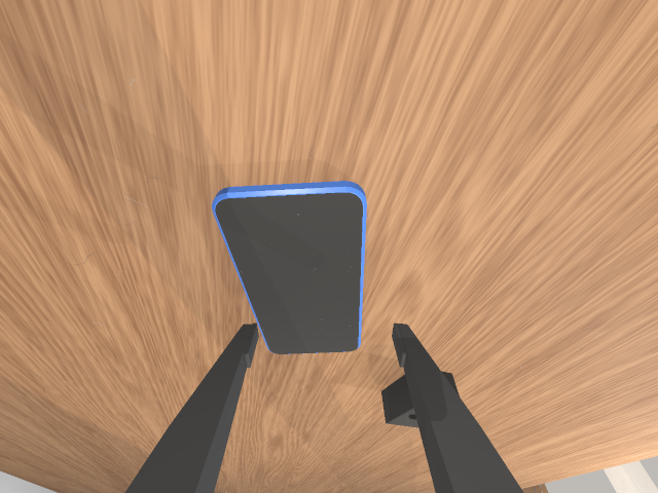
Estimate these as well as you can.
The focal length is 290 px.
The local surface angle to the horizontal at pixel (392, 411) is 90°.
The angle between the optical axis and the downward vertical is 43°.
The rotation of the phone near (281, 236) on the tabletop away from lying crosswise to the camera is 87°.
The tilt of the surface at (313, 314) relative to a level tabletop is 0°.
